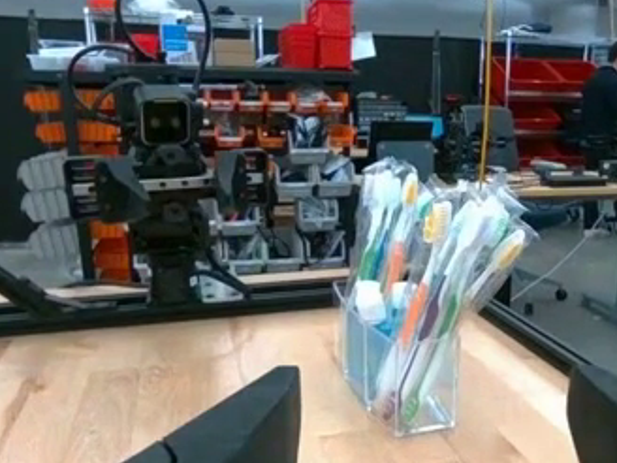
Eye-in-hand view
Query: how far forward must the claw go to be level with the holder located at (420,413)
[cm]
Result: 32.2 cm.
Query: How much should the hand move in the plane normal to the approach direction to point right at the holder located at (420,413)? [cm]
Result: Right 2.5 cm, down 21.0 cm.
